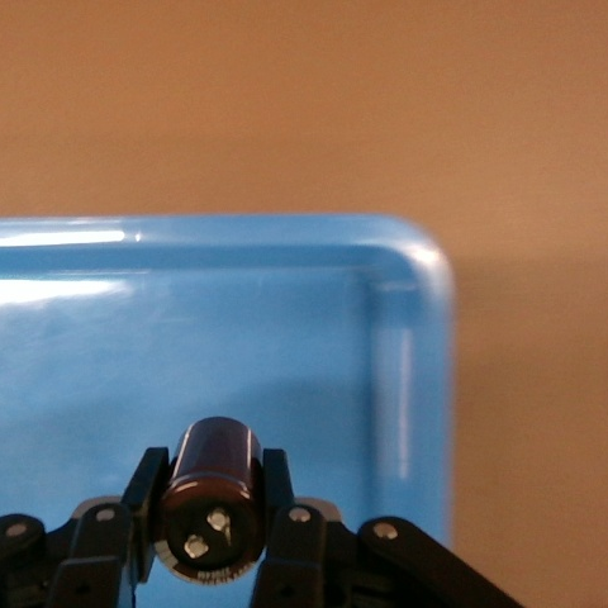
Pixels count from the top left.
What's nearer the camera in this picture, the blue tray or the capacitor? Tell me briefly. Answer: The capacitor, by the look of it.
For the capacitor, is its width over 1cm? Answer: yes
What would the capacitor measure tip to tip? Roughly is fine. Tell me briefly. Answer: Roughly 5cm.
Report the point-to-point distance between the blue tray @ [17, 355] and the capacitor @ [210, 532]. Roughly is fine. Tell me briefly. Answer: Estimated: 17cm.
